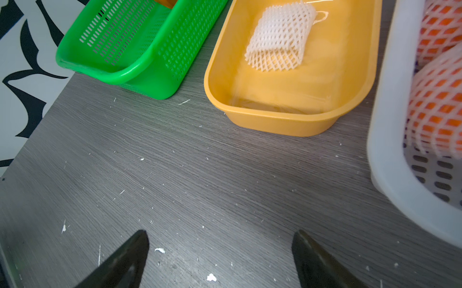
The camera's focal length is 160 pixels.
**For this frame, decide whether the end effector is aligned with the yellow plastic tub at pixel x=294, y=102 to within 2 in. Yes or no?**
No

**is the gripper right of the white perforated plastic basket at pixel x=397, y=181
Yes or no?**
No

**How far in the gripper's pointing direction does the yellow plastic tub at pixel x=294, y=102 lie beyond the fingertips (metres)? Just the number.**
0.151

